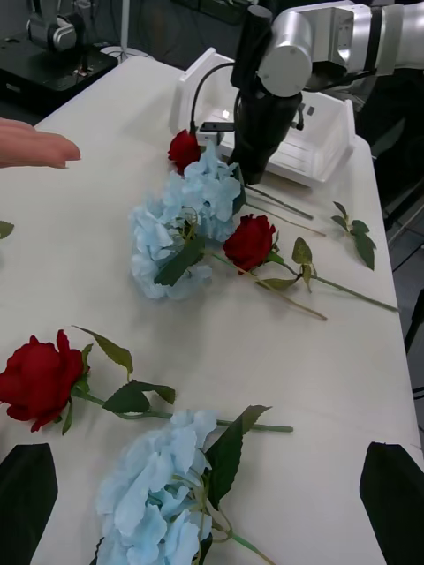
Checking: how far is the point at 185,551 from the point at 374,387? I need it in mm. No need to be exact. Say it as you would aloud.
Three hundred twenty-nine millimetres

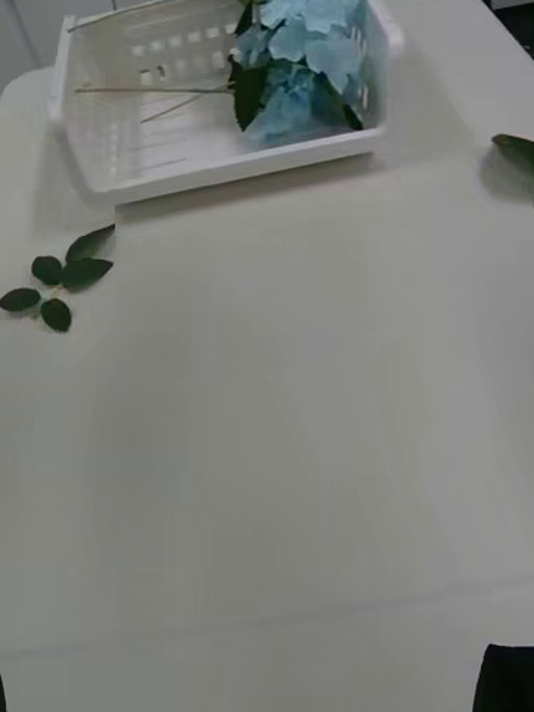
Checking: how far is the point at 496,338 from the point at 19,372? I need it in mm. No need to be exact. Say it as you would aloud.
Four hundred thirty-one millimetres

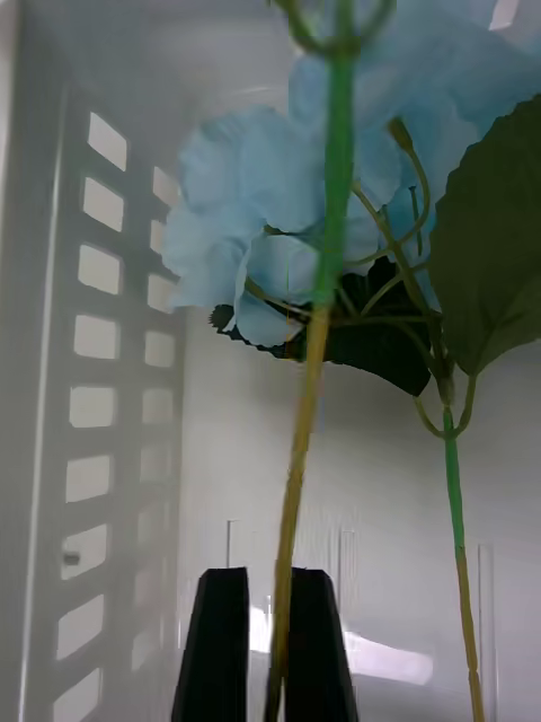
Checking: how far is the point at 480,64 from the point at 477,94? I need it in mm. No need to be exact. Say it as you would aloud.
Six millimetres

